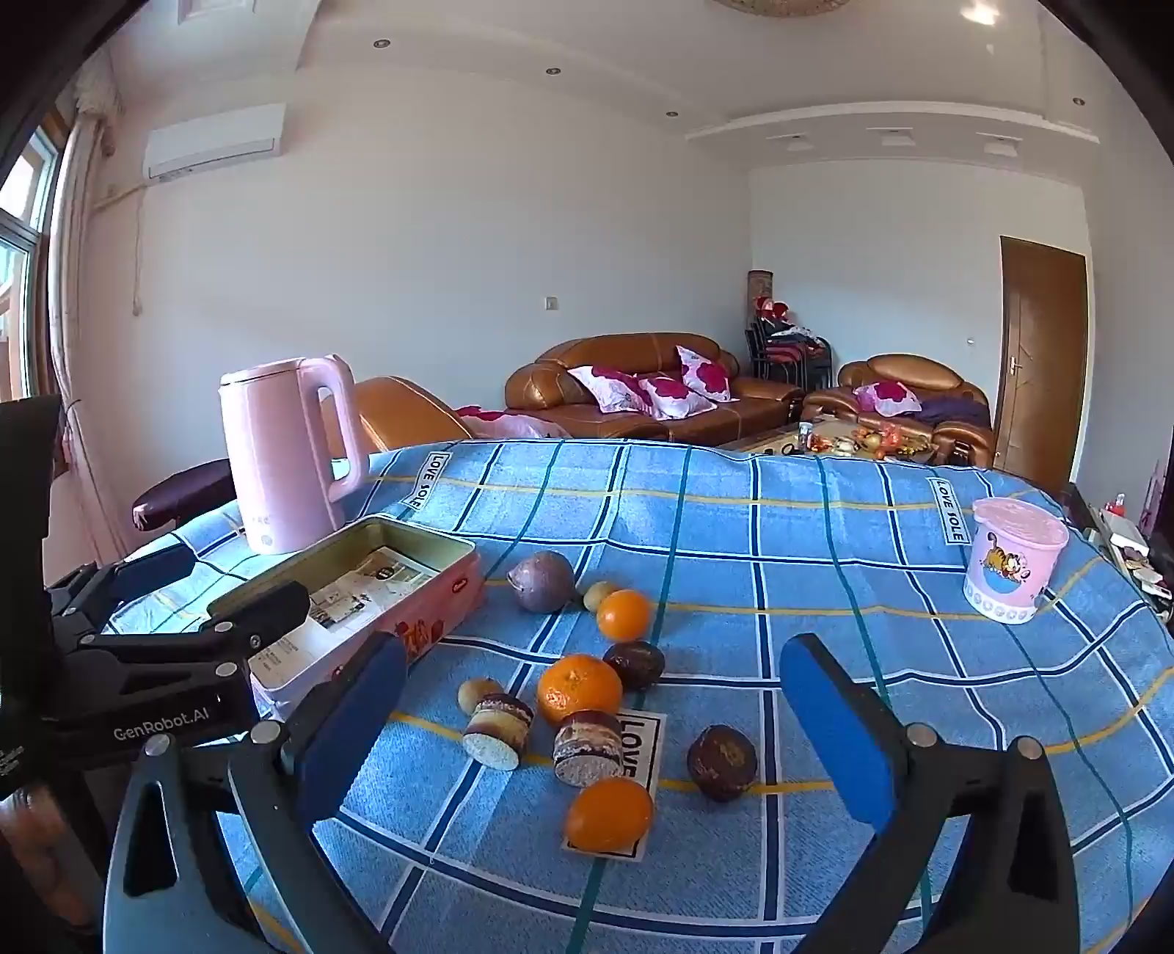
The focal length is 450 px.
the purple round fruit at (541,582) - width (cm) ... 4.7
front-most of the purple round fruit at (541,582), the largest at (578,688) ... largest
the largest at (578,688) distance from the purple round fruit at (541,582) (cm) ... 10.9
